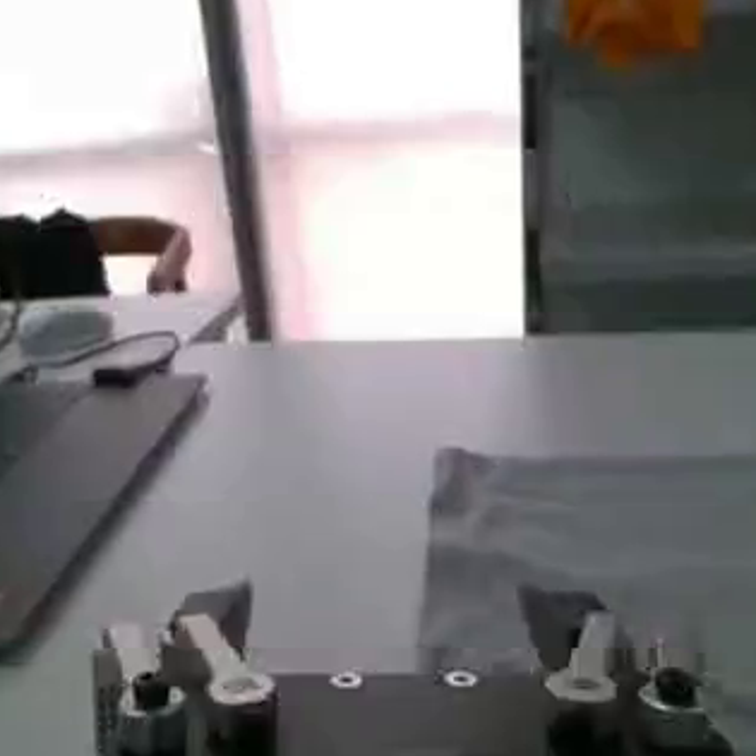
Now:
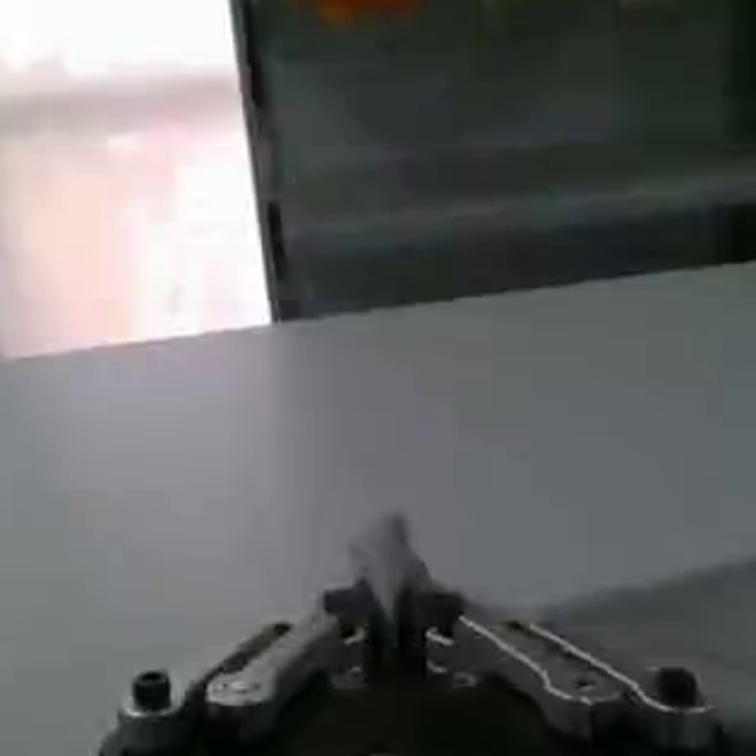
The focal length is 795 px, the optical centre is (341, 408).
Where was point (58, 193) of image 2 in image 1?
[347, 207]
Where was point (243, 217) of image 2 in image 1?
[508, 239]
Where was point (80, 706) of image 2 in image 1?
[326, 564]
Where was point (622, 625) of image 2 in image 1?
[722, 583]
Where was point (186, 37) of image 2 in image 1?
[476, 73]
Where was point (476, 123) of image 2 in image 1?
[753, 162]
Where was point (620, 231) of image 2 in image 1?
out of view
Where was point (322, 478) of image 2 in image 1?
[519, 454]
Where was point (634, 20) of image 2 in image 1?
out of view
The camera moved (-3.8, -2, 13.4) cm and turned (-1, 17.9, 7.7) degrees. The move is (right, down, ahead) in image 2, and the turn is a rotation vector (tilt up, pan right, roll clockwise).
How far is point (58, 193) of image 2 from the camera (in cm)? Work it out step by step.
Same point in image 1: (347, 207)
Lens distortion: small
With the camera's turn undone = (347, 207) rotated by (1, -17.9, -7.7) degrees = (61, 199)
Parallax in y = 199 - 193 = 6 px, too small to triangulate
Depth by eye ≈ 163.4 cm
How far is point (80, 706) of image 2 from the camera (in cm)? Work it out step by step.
Same point in image 1: (326, 564)
Lens distortion: small
With the camera's turn undone = (326, 564) rotated by (1, -17.9, -7.7) degrees = (91, 575)
Parallax in y = 575 - 706 = -131 px
Pixels from centre = 575 - 408 = 167 px
Depth = (focal length · move down - pixels from centre · move ahead) / parallax = (795 · (-2) - 167 · 13.4) / (-131) = (-1590 - 2237.8) / (-131) = -3827.8 / (-131) = 29.2 cm
